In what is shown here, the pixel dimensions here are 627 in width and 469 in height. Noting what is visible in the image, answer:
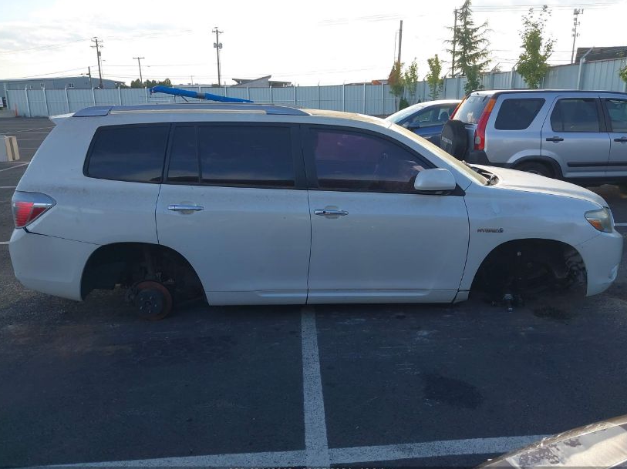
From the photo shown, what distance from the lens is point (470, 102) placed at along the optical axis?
969 cm

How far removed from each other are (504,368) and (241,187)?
95.3 inches

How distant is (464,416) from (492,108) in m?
6.55

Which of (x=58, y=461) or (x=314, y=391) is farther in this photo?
(x=314, y=391)

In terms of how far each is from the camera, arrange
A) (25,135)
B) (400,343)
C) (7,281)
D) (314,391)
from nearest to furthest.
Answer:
(314,391) < (400,343) < (7,281) < (25,135)

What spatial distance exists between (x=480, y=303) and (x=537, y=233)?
2.95ft

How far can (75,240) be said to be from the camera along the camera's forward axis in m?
4.48

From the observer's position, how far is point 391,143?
4577 mm

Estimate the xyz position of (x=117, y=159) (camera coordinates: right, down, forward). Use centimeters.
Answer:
(-161, -62, 458)

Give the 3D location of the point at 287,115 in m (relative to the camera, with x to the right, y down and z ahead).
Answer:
(-0.22, -1.00, 4.64)

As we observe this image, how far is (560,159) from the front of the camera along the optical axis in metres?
8.88

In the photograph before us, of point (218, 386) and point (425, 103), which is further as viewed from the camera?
point (425, 103)

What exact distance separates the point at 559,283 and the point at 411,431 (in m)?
2.48

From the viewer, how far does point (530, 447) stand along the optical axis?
81.9 inches

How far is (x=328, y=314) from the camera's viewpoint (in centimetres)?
488

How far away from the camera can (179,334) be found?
4578 mm

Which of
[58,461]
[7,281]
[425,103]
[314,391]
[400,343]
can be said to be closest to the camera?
[58,461]

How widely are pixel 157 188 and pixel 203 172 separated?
0.38 metres

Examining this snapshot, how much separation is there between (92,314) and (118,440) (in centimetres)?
208

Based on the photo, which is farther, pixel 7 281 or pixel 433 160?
pixel 7 281

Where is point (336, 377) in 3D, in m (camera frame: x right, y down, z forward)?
(0.16, 0.99, 3.84)

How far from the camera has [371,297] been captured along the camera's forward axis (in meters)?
4.65

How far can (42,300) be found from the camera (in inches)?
212
